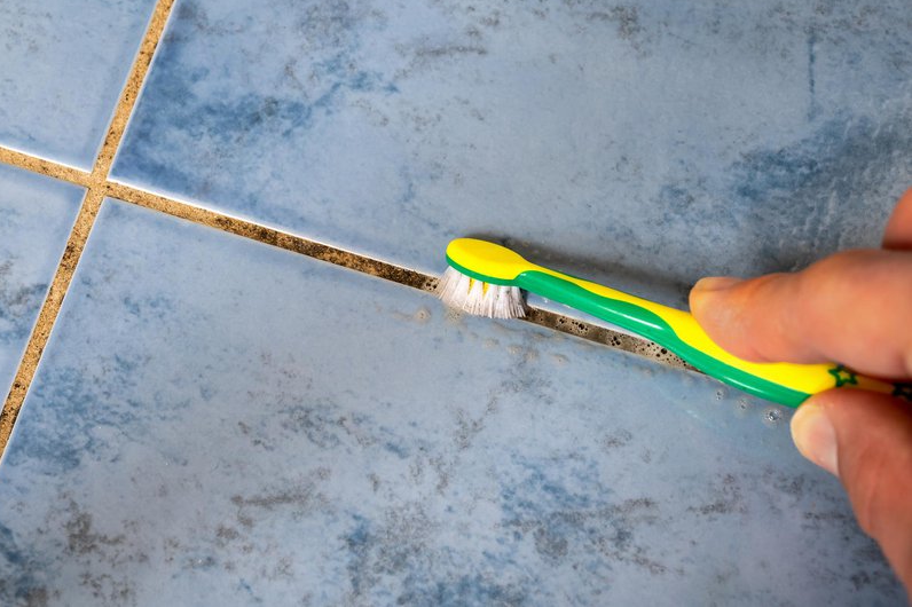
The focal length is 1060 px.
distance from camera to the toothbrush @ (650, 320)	0.23 m.
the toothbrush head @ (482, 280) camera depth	0.24 m.
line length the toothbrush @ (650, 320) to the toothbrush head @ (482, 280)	0.04 m.
